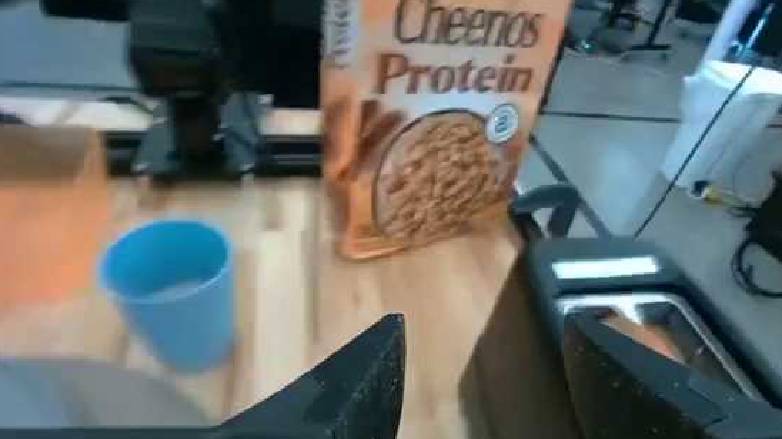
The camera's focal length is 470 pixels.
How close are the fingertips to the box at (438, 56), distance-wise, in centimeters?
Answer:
Approx. 32.3 centimetres.
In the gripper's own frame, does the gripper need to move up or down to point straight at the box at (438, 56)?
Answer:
Up.
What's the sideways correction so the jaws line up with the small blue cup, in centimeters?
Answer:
Left by 22.1 centimetres.
